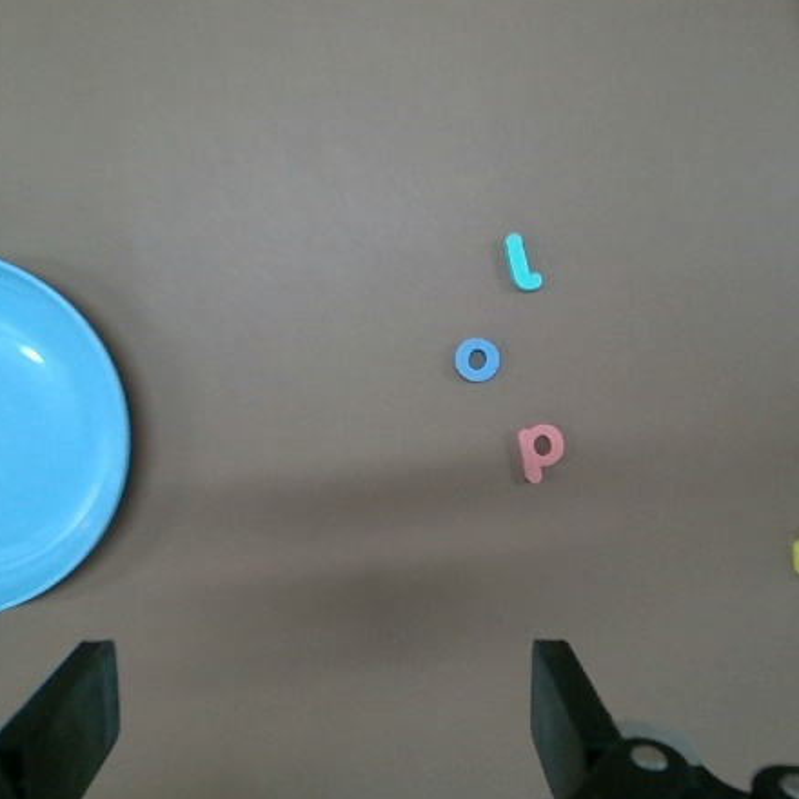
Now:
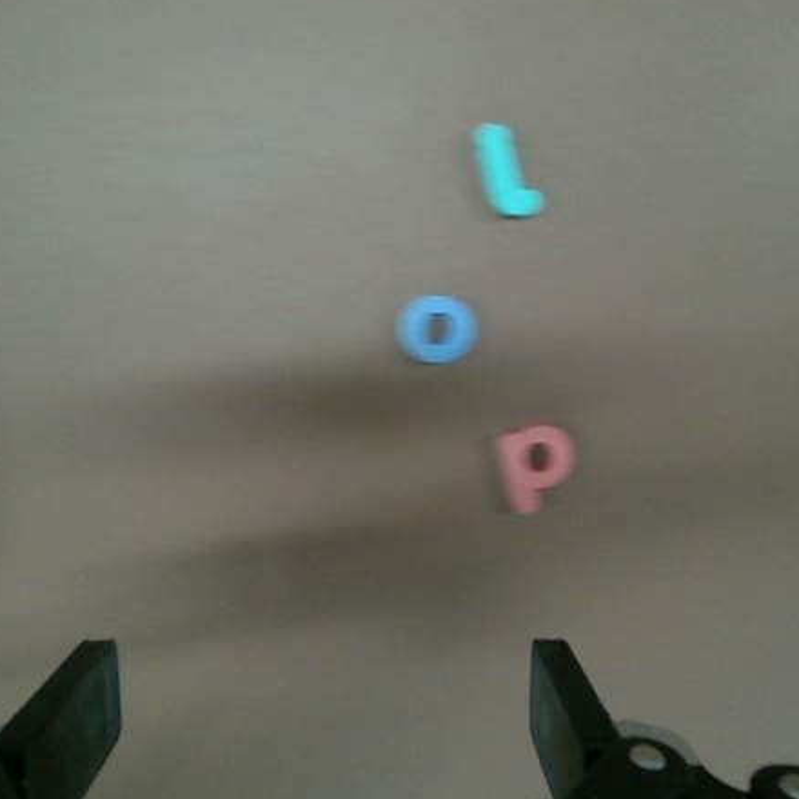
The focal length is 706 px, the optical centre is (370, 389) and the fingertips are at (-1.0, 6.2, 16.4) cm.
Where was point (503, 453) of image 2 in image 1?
[519, 441]
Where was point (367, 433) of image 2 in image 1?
[431, 425]
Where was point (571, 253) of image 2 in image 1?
[564, 313]
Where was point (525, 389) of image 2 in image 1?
[534, 400]
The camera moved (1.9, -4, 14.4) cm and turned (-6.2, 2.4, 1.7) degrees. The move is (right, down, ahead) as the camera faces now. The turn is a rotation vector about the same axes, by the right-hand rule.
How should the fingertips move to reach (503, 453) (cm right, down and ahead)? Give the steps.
In image 1: (519, 441)
Lens distortion: small
With the camera's turn undone = (519, 441) rotated by (6.2, -2.4, -1.7) degrees = (488, 360)
Shift in y = 360 - 453 = -93 px
Pixels from centre = 360 - 389 = -29 px
Depth = (focal length · move down - pixels from centre · move ahead) / shift = (706 · (-4) - (-29) · 14.4) / (-93) = (-2824 - (-417.6)) / (-93) = -2406.4 / (-93) = 25.9 cm
Right of the camera = (x - centre x) · depth / focal length = (503 - 370) · 25.9 / 706 = 4.9 cm
Down from the camera = (y - centre y) · depth / focal length = (453 - 389) · 25.9 / 706 = 2.3 cm
From the fingertips = (right, down, depth) - fingertips = (4.9, 2.3, 25.9) - (-1.0, 6.2, 16.4) = (5.9, -3.9, 9.5) cm
Would the fingertips close on that exact spot? no
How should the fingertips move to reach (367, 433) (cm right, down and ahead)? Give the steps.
In image 1: (431, 425)
Lens distortion: small
With the camera's turn undone = (431, 425) rotated by (6.2, -2.4, -1.7) degrees = (401, 347)
Shift in y = 347 - 433 = -86 px
Pixels from centre = 347 - 389 = -42 px
Depth = (focal length · move down - pixels from centre · move ahead) / shift = (706 · (-4) - (-42) · 14.4) / (-86) = (-2824 - (-604.8)) / (-86) = -2219.2 / (-86) = 25.8 cm
Right of the camera = (x - centre x) · depth / focal length = (367 - 370) · 25.8 / 706 = -0.1 cm
Down from the camera = (y - centre y) · depth / focal length = (433 - 389) · 25.8 / 706 = 1.6 cm
From the fingertips = (right, down, depth) - fingertips = (-0.1, 1.6, 25.8) - (-1.0, 6.2, 16.4) = (0.9, -4.6, 9.4) cm
Would the fingertips close on that exact spot? no
